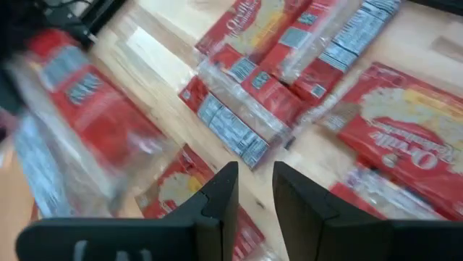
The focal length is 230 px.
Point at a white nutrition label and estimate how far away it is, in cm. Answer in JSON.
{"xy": [243, 141], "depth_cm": 27.6}
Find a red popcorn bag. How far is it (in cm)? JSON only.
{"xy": [396, 117], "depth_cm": 22.4}
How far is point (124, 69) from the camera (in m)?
0.442
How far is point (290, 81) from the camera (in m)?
0.288
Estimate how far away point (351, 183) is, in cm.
23.3
